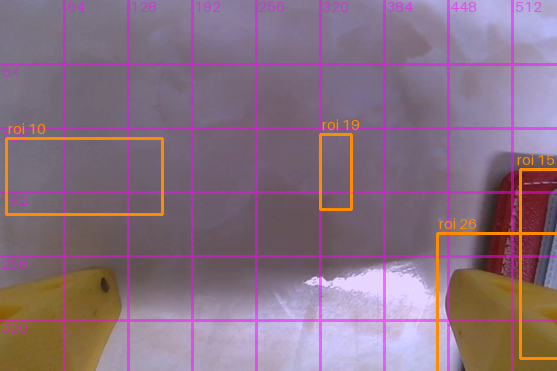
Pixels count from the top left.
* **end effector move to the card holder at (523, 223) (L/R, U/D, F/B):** Right by 6.8 cm, up by 1.0 cm, forward by 1.3 cm.
